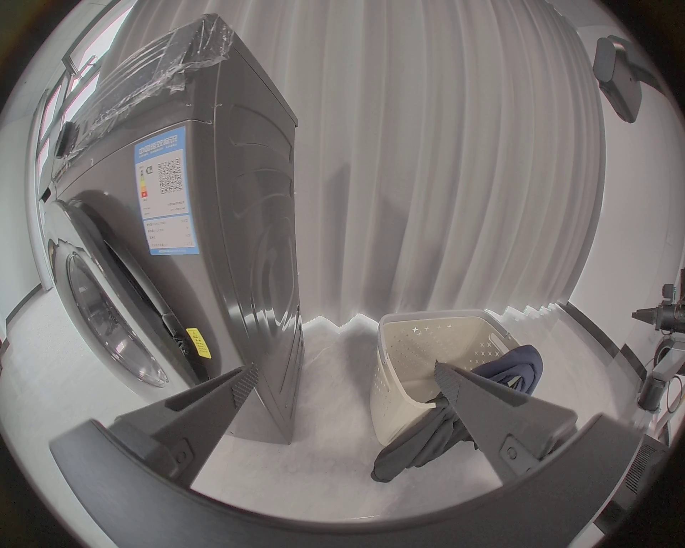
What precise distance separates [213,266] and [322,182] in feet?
2.030

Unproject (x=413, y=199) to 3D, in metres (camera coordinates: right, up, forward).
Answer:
(0.264, 0.272, 0.637)

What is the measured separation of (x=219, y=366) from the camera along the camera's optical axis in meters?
0.221

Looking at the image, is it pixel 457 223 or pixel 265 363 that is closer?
pixel 265 363

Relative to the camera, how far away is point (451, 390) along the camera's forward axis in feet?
0.258

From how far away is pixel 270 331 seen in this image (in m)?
0.321

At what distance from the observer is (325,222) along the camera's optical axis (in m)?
0.733

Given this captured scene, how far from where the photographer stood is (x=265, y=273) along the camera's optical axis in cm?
29.9

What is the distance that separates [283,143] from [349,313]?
0.772m

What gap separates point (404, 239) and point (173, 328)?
2.402ft

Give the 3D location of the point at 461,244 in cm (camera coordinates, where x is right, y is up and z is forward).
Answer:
(55.9, 13.6, 78.1)

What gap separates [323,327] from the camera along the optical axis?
36.48 inches

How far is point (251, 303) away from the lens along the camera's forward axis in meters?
0.242

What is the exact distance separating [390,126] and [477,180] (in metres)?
0.439

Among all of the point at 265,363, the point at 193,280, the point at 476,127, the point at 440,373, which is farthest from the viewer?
the point at 476,127

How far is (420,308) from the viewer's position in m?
0.882

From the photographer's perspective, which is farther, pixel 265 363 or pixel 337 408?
pixel 337 408

